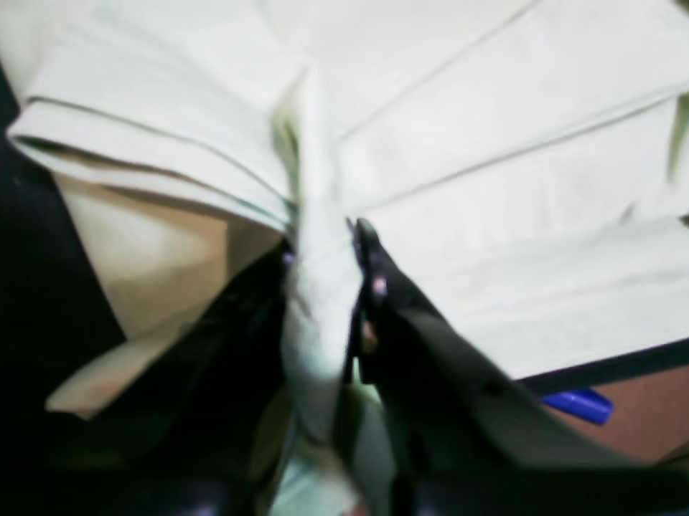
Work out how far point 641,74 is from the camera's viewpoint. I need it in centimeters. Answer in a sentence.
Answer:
From the viewpoint of this photo, point 641,74 is 14.2 centimeters away.
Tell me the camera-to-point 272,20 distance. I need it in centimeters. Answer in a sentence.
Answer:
Point 272,20 lies at roughly 13.3 centimeters from the camera.
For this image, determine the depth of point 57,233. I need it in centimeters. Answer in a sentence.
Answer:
The camera sees point 57,233 at a depth of 15.3 centimeters.
